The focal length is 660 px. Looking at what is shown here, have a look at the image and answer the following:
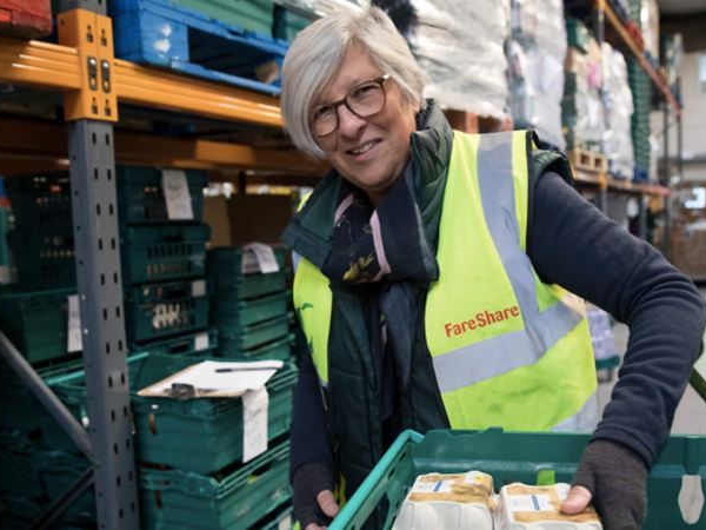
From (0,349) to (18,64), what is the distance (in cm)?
97

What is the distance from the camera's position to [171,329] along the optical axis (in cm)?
293

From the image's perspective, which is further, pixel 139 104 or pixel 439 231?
pixel 139 104

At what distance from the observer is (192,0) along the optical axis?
2096 millimetres

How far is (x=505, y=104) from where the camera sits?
369 centimetres

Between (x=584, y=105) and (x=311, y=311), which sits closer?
(x=311, y=311)

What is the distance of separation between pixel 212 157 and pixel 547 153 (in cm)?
248

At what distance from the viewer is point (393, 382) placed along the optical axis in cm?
134

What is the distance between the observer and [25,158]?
3.46 meters

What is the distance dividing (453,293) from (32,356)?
176cm

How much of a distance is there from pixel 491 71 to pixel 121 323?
2460mm

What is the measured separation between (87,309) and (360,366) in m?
0.90

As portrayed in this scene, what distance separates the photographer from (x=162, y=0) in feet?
6.44

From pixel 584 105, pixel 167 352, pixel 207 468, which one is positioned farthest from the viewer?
pixel 584 105

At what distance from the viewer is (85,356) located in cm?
185

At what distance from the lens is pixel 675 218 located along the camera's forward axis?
13173mm

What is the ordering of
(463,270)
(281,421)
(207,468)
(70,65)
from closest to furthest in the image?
(463,270), (70,65), (207,468), (281,421)

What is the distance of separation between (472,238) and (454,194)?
0.10 m

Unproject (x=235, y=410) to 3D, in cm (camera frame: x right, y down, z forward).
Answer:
(-37, 46, 209)

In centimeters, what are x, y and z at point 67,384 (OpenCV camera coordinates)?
(-93, 39, 212)

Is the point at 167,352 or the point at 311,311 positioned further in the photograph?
the point at 167,352

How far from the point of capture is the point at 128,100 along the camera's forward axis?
1956 millimetres

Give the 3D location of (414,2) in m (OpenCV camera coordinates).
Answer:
(0.27, -1.14, 2.88)
